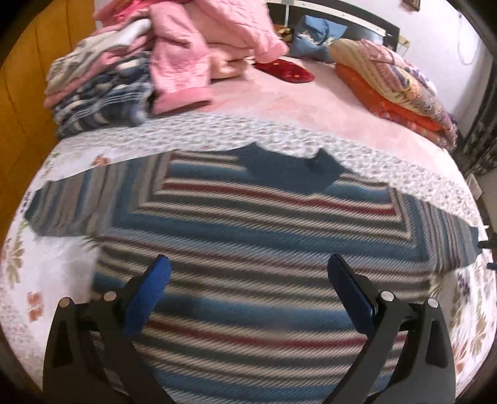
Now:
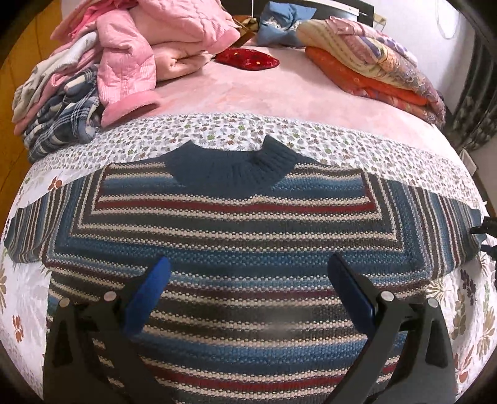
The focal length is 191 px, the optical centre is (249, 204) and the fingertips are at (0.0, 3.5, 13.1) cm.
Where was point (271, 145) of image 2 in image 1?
[322, 156]
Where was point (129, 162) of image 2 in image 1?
[198, 151]
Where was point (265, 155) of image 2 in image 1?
[318, 163]
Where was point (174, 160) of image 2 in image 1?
[243, 156]
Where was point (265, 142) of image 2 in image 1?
[318, 153]
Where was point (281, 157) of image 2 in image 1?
[330, 166]
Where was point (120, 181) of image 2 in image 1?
[189, 166]
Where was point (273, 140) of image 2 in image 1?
[326, 152]
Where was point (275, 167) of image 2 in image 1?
[325, 173]
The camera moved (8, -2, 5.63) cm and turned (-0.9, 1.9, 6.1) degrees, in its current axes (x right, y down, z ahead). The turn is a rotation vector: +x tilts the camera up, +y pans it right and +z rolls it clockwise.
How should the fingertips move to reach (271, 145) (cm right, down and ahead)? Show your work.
Match in image 1: (322, 156)
Lens distortion: too large to triangulate
Depth by eye ≈ 25.8 cm
Right of the camera ≈ 3.0 cm
Down from the camera ≈ -8.2 cm
From the fingertips = (right, down, depth) - fingertips = (3.0, -8.2, 25.8) - (0.0, 3.5, 13.1) = (3.0, -11.7, 12.7) cm
Would the fingertips close on that exact spot? no
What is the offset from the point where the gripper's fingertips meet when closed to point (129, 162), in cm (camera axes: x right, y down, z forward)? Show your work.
Match in image 1: (198, 151)
Lens distortion: too large to triangulate
Depth by eye ≈ 25.7 cm
Right of the camera ≈ -19.1 cm
Down from the camera ≈ -6.6 cm
From the fingertips = (right, down, depth) - fingertips = (-19.1, -6.6, 25.7) - (0.0, 3.5, 13.1) = (-19.1, -10.1, 12.6) cm
Would the fingertips close on that exact spot? no
